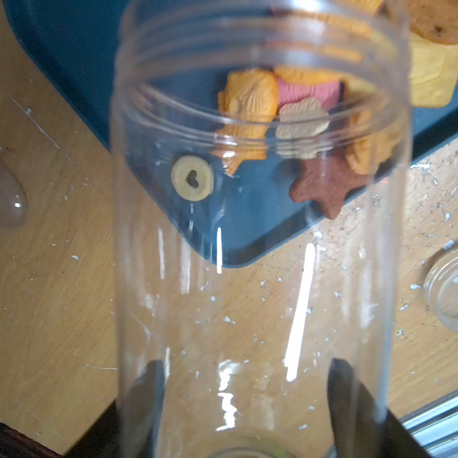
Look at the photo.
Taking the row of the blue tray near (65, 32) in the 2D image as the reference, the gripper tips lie below it.
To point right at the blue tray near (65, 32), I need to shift 106 millimetres left and 119 millimetres up.
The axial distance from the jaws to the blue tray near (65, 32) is 126 millimetres.
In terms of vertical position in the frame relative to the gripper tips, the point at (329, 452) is further down.
